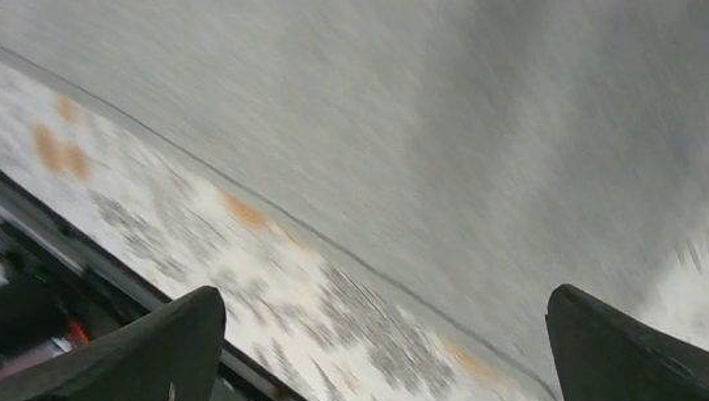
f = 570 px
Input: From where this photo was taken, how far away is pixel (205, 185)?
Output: 328 mm.
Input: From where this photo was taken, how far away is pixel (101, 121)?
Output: 375 mm.
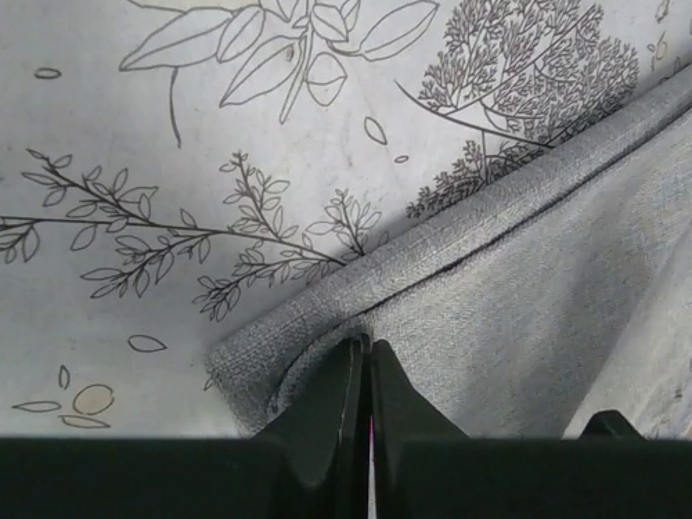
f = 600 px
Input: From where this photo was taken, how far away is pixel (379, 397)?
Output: 100 mm.
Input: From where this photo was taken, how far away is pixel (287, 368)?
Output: 134 mm.
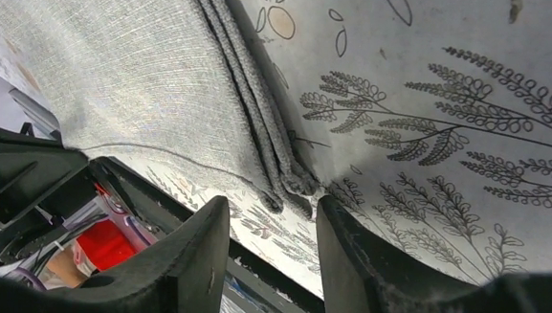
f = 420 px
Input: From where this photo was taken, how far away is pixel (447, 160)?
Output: 97 mm.
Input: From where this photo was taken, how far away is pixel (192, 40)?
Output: 133 mm.
